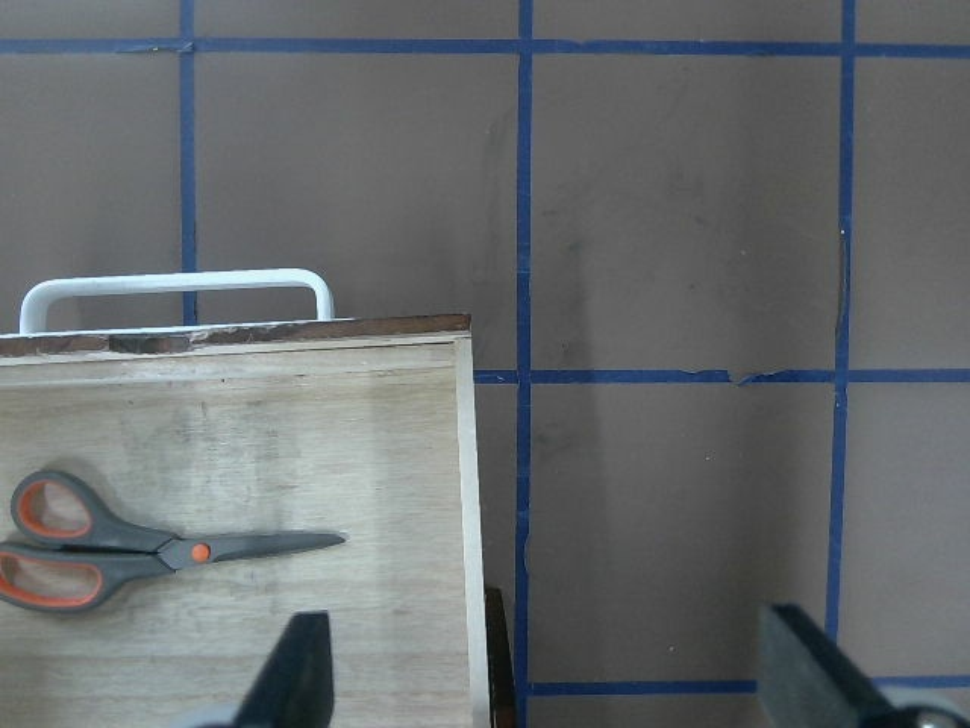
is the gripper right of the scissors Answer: yep
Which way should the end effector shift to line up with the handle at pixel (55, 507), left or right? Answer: left
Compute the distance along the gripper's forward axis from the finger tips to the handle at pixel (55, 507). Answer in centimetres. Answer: approx. 23.1 cm
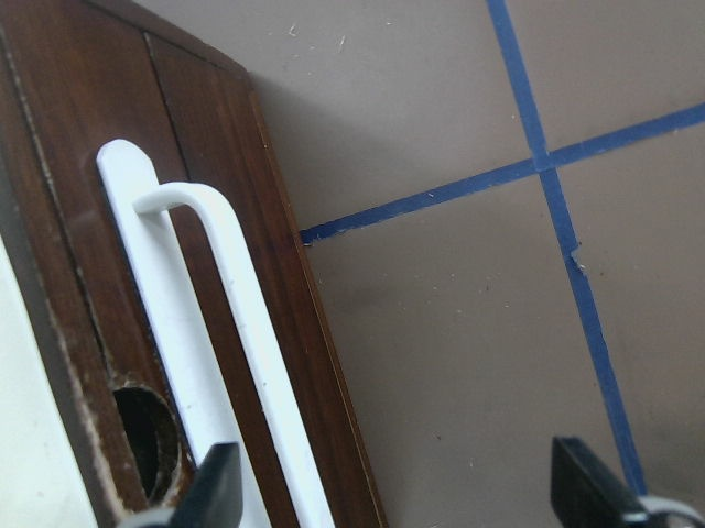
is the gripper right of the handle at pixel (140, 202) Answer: yep
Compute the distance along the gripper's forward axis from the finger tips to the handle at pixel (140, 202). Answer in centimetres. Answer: approx. 2.2 cm
